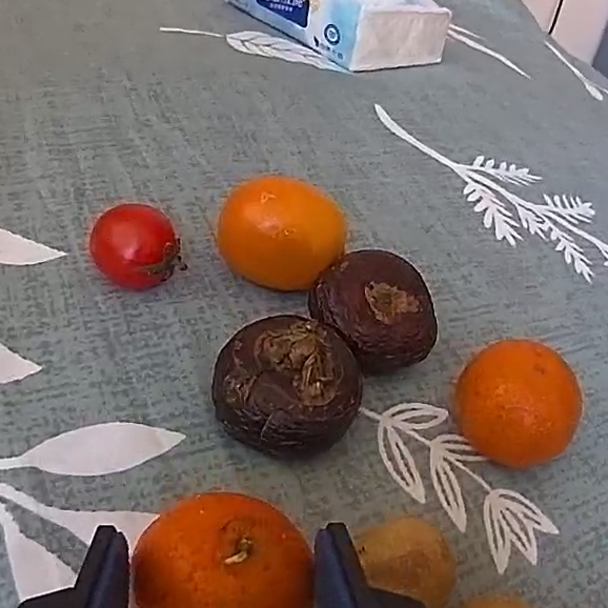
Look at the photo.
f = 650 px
> Tell me how wide the red tomato is. I need it in centimetres. Round it.
3
> Estimate the distance from the camera to the red tomato. I need it in centimetres. Round it.
19
